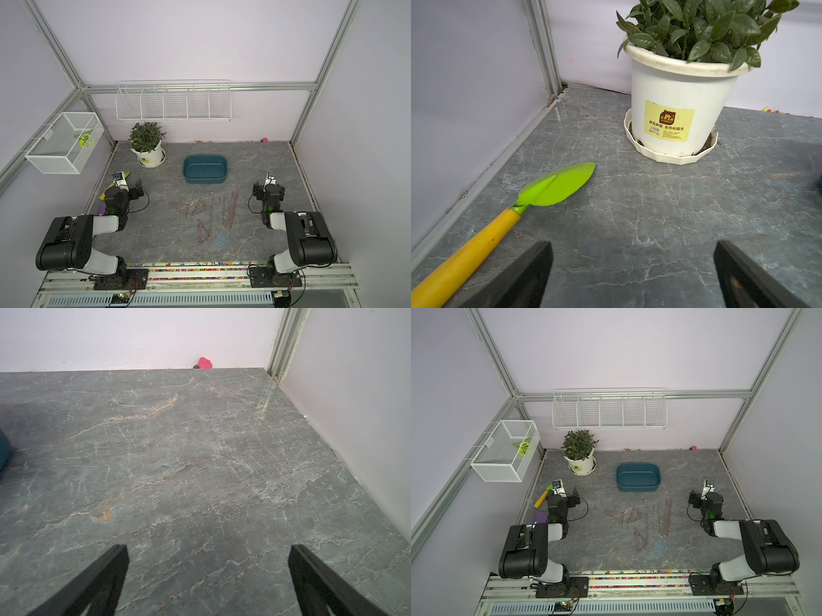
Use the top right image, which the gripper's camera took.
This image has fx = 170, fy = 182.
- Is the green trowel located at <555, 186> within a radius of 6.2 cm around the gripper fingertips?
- no
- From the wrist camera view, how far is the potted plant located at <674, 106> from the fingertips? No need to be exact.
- 6 in
